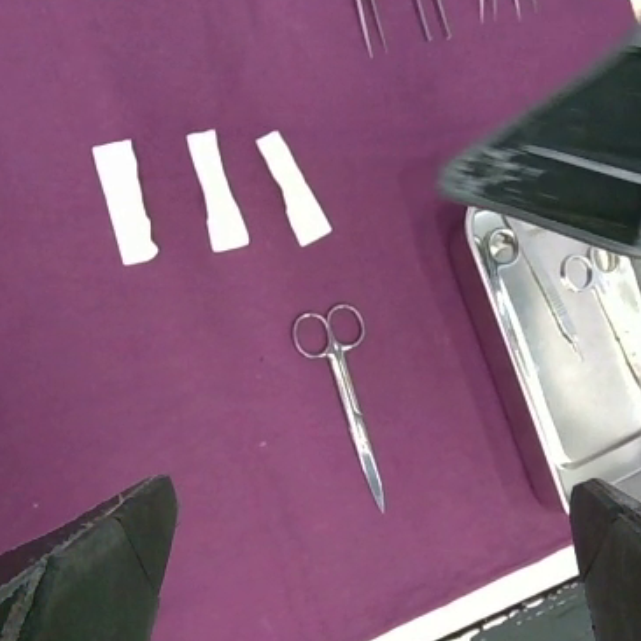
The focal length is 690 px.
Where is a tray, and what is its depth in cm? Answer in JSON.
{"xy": [624, 403], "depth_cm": 52.1}
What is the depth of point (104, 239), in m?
0.405
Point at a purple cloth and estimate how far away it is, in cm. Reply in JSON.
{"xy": [0, 377], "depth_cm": 38.5}
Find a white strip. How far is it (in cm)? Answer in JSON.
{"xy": [309, 219], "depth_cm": 44.5}
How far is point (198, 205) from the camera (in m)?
0.423
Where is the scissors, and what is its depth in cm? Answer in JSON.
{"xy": [335, 347], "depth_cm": 44.8}
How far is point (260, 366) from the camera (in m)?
0.433
